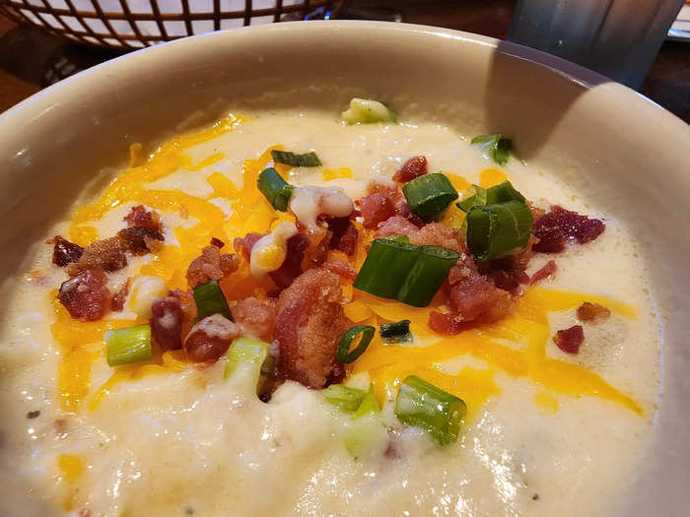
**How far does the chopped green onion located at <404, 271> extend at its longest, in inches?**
roughly 0.6 inches

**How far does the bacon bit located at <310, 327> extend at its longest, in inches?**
roughly 0.7 inches

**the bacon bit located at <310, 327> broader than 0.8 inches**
no

